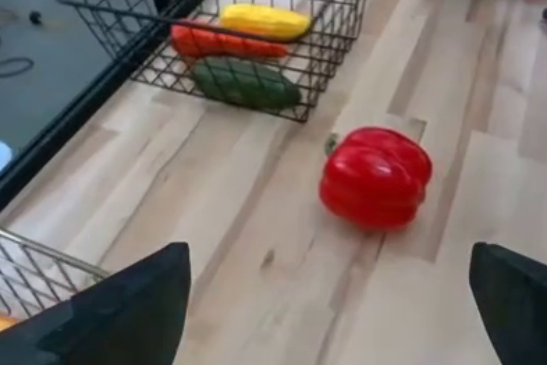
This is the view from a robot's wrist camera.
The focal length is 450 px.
If a hook dragged the red pepper at column 379, row 169 horizontally until it reached the nearer side edge of the picture, would it move right or left?

right

Would the test x < width / 2 evaluate to true for the red pepper at column 379, row 169?

no

